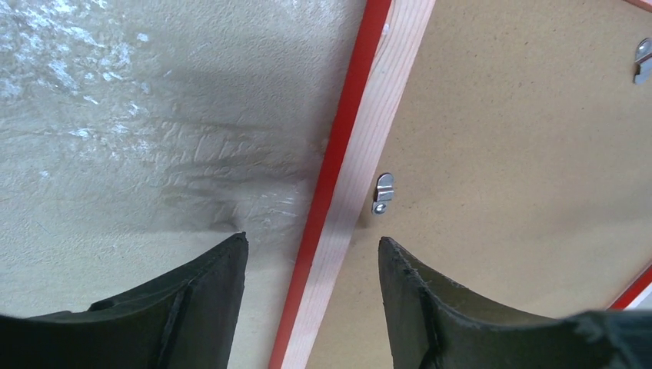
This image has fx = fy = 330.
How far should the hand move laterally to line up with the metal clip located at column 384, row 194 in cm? right: 3.2
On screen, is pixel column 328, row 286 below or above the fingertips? below
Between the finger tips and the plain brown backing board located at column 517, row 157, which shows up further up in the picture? the plain brown backing board located at column 517, row 157
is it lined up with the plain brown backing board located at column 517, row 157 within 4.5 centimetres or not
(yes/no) no
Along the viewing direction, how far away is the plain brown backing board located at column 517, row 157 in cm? 16.8
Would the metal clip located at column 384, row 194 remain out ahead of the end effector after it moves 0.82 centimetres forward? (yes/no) yes
